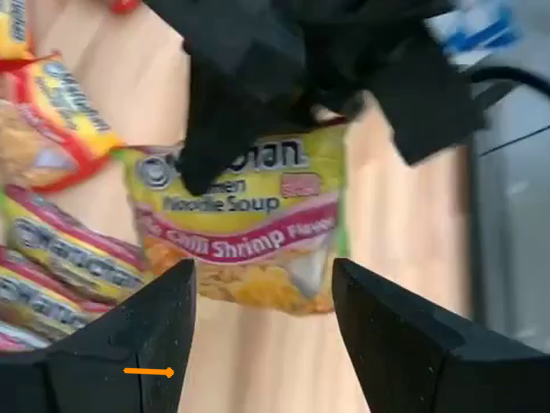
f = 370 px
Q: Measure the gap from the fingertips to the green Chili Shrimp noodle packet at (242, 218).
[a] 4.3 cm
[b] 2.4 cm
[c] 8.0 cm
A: [c]
